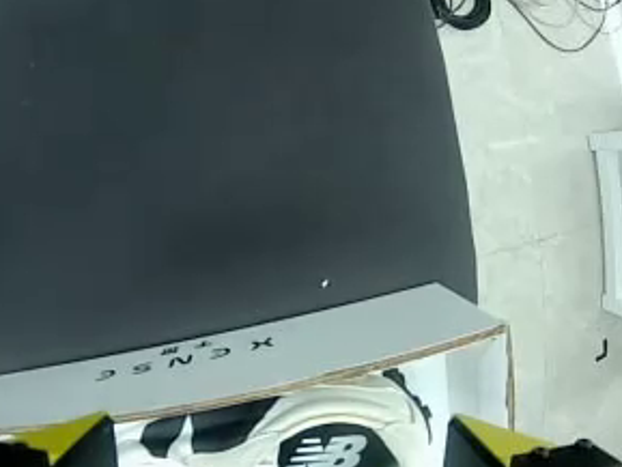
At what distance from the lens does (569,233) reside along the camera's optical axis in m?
1.21

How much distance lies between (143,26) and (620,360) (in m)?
1.71

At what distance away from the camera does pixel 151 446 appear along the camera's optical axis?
248 millimetres

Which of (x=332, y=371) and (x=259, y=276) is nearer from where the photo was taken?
(x=332, y=371)

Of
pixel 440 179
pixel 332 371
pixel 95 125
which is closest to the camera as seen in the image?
pixel 332 371

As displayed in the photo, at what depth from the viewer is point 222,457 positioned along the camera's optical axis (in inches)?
9.10

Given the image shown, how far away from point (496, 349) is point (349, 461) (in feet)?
0.40

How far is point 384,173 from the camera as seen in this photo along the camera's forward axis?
31.9 centimetres

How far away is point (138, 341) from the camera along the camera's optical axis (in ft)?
1.01

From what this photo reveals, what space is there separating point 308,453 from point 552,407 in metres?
1.36

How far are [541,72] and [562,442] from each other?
1233 mm

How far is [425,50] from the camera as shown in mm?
313

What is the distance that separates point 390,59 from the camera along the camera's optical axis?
0.31 metres

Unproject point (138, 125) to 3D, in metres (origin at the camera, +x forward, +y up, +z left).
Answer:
(0.292, 0.076, 0.117)

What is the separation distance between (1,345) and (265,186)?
0.813 ft

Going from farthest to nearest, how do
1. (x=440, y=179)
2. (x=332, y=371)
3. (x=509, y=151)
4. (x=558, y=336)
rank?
(x=558, y=336)
(x=509, y=151)
(x=440, y=179)
(x=332, y=371)

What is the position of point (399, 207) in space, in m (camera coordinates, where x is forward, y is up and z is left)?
(0.323, 0.019, -0.064)

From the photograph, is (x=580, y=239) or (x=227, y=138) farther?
(x=580, y=239)

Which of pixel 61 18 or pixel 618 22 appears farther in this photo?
pixel 618 22

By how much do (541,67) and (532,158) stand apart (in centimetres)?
27.2

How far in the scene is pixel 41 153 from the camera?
0.930 feet

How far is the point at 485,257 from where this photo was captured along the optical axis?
1.18 metres

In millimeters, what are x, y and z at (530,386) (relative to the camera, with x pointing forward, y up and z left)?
(1255, -466, -702)
